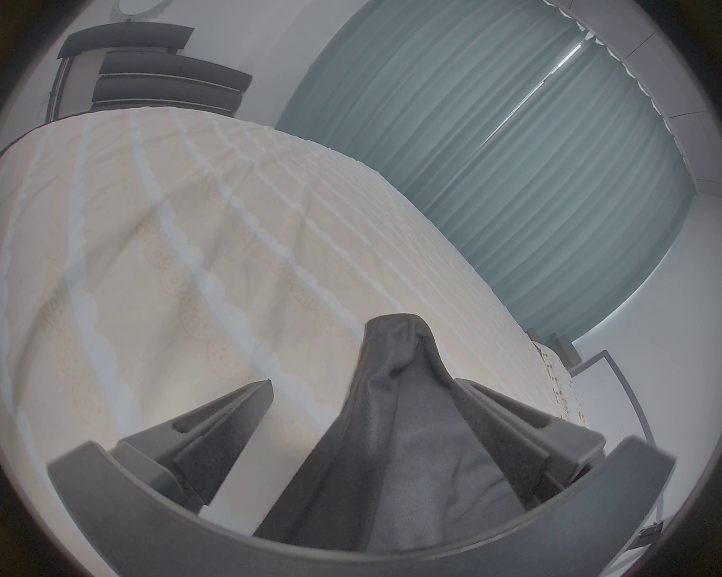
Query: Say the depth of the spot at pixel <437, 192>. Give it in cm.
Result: roughly 120.6 cm
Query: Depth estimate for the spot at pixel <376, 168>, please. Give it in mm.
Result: roughly 1320 mm
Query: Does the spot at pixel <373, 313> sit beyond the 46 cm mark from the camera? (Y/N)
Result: N
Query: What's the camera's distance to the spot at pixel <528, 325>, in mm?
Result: roughly 1219 mm
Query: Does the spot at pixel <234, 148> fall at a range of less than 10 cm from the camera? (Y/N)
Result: N
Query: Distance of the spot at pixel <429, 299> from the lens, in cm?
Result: roughly 30.3 cm
